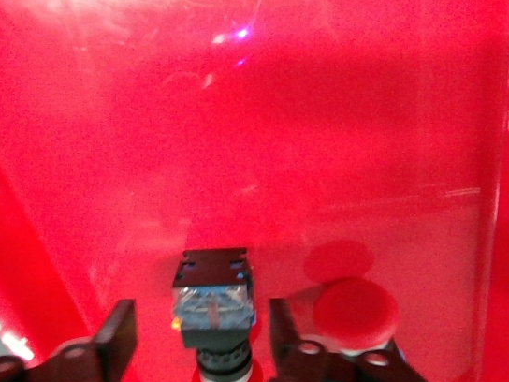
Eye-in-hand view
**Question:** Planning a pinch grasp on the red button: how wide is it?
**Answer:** 0.04 m

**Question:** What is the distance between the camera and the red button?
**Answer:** 0.17 m

